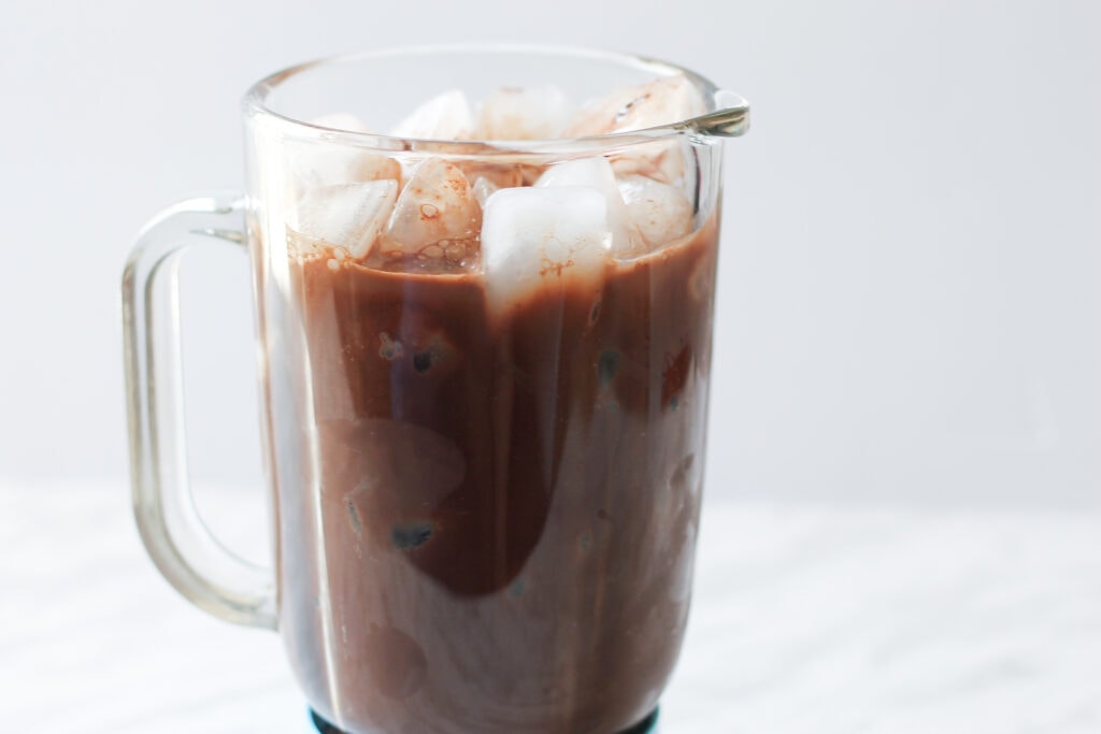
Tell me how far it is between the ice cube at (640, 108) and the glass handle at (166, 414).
0.166 metres
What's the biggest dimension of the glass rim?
0.132 metres
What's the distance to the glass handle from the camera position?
0.618 metres
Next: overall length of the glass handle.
0.115 metres
